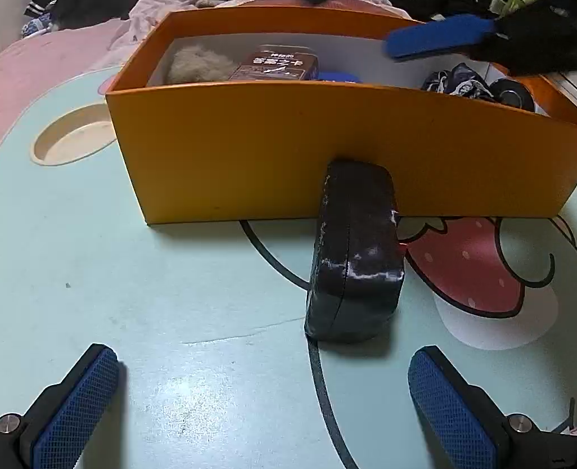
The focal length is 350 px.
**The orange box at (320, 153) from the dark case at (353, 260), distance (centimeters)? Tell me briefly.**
approx 4.9 centimetres

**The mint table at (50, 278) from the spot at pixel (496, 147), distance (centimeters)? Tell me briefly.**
approx 20.3 centimetres

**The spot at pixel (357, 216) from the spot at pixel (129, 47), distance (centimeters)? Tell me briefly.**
approx 67.5 centimetres

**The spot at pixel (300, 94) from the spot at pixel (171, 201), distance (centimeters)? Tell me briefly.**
approx 7.0 centimetres

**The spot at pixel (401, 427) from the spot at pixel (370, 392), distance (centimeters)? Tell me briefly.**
approx 1.7 centimetres

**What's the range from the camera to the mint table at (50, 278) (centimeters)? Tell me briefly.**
12.5 centimetres or so.

